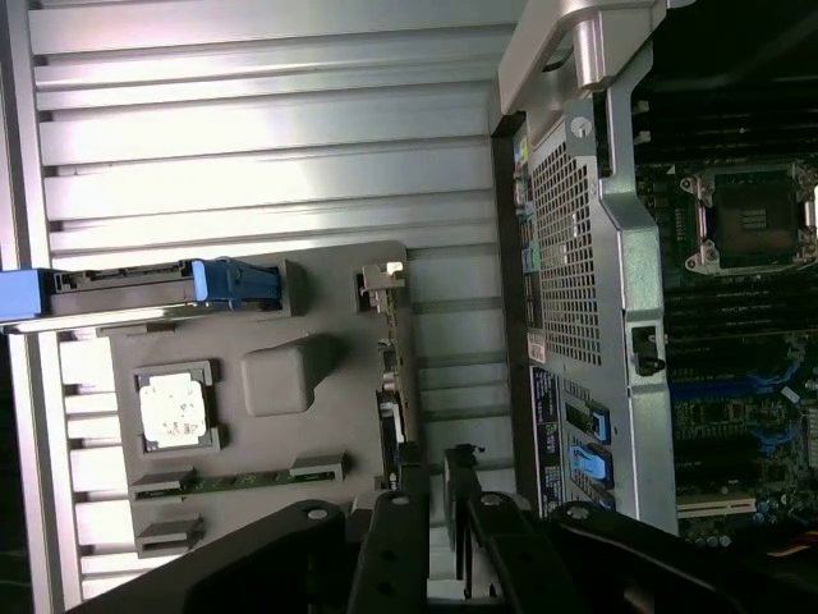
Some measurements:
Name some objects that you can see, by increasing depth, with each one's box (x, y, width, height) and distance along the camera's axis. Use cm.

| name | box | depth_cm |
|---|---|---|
| silver computer case | [490, 0, 186, 532] | 29.7 |
| CPU processor | [134, 361, 90, 94] | 34.8 |
| green computer motherboard | [639, 159, 179, 388] | 35.1 |
| green RAM module | [134, 471, 200, 29] | 35.1 |
| gray foam tray | [111, 242, 295, 300] | 36.5 |

